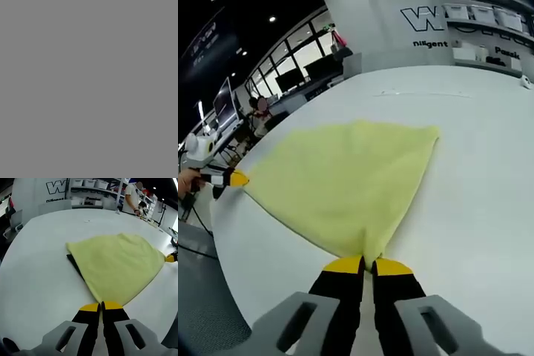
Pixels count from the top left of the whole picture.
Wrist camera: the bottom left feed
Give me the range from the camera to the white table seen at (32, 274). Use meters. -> 0.156 meters
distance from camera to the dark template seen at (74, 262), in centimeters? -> 18.7 centimeters
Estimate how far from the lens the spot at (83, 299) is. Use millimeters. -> 133 millimeters
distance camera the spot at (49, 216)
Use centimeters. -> 52.3 centimeters
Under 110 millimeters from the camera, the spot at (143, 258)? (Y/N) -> N
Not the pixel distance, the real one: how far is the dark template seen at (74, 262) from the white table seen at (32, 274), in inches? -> 4.4 inches
